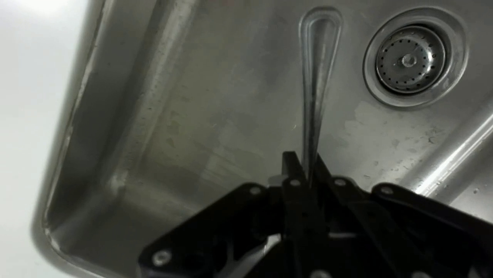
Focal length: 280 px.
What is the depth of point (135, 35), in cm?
27.3
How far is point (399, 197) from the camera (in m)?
0.115
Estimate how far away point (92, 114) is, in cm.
27.3
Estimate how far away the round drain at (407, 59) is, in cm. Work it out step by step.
True size ≈ 7.8 cm
Edge pixels: (376, 59), (445, 59)
Size in pixels = 445 - 376 = 69 px
Distance from the camera = focal length × true size / size in pixels = 280 × 7.8 / 69 = 31.7 cm
